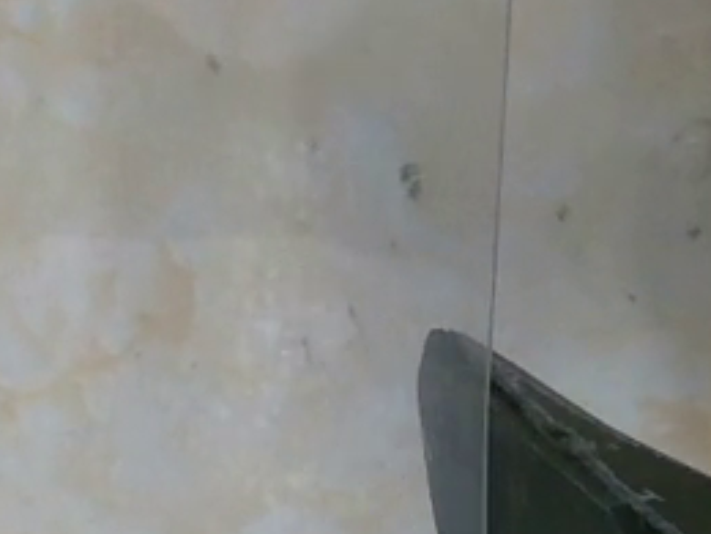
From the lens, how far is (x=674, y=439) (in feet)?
0.610

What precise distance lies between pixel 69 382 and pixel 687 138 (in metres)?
0.131

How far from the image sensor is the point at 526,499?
4.46 inches

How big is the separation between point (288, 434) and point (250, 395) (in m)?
0.010

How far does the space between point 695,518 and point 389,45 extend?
0.119 metres

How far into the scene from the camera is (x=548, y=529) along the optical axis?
0.108m

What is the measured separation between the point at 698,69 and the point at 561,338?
4.5cm

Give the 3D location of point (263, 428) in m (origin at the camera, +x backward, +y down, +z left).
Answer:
(-0.221, 0.030, 0.018)

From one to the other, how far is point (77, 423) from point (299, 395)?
0.055 m

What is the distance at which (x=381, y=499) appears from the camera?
0.693ft

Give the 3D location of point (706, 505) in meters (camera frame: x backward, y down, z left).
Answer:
(-0.098, 0.018, -0.027)

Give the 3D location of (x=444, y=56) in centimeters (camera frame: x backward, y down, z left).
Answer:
(-19.4, -3.4, -1.4)

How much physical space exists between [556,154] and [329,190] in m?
0.040

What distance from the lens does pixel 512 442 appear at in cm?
11.6

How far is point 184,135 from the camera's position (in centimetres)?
22.0

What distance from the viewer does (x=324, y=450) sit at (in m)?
0.215

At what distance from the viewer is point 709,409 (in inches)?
7.21

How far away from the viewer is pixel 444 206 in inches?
7.78
